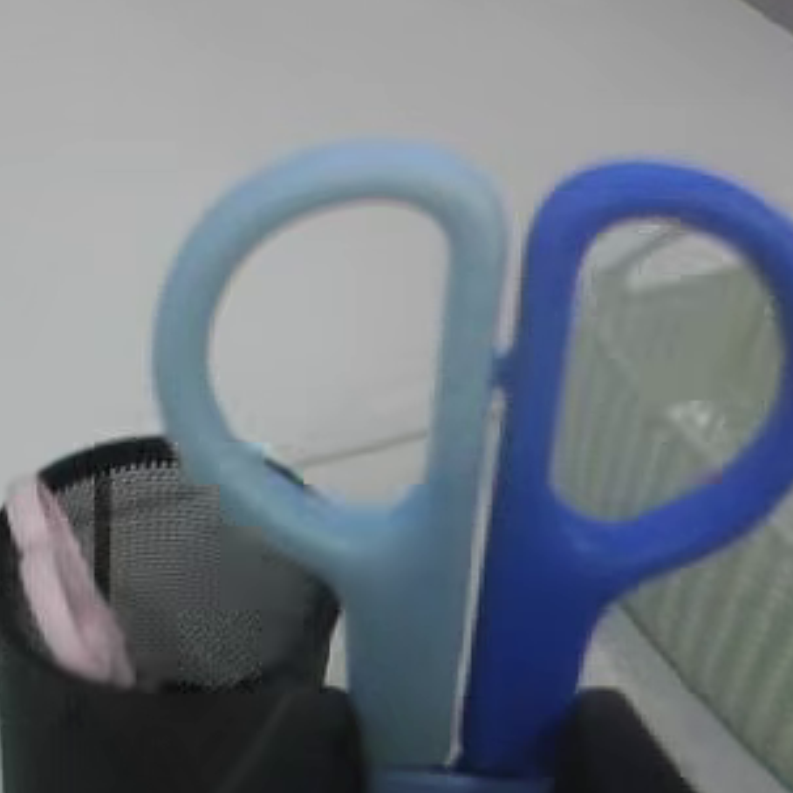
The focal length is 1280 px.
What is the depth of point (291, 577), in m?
0.336
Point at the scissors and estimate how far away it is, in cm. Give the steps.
Pixel: (396, 561)
Endpoints: (169, 430), (481, 462)
Apparent size = √((481 - 169)² + (462 - 430)²) = 314 px
Actual size ≈ 2.6 cm
Depth = focal length · actual size / apparent size = 1280 · 2.6 / 314 = 10.6 cm
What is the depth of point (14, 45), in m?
0.690
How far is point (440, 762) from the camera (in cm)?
11.3
